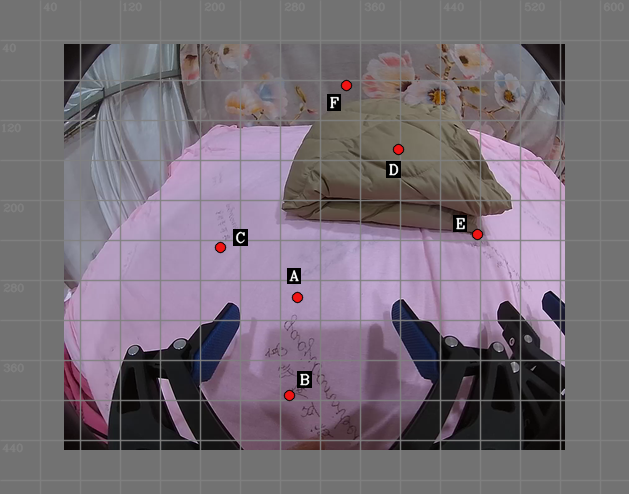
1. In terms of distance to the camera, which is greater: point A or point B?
point A
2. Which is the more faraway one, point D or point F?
point F
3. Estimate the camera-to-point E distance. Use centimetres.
16.9 centimeters
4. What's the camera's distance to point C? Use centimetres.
21.2 centimeters
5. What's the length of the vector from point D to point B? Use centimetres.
22.8 centimeters
